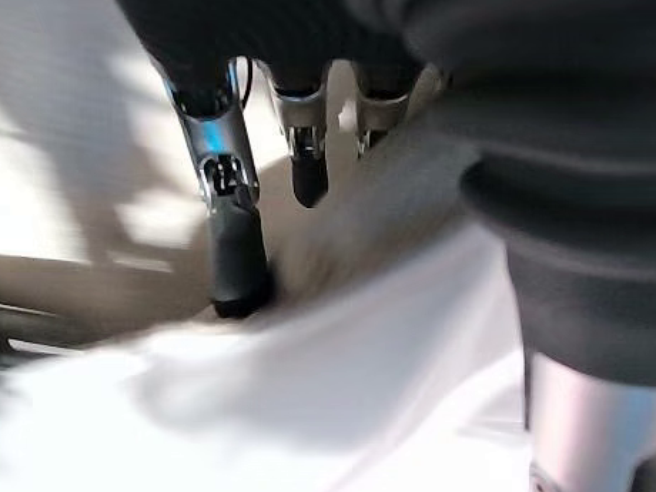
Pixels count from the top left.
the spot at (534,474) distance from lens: 8.3 cm.
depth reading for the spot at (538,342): 7.2 cm.
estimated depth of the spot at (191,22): 7.3 cm.
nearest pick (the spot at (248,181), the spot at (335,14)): The spot at (335,14).
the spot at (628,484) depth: 7.3 cm.
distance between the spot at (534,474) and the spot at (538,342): 3.1 cm.
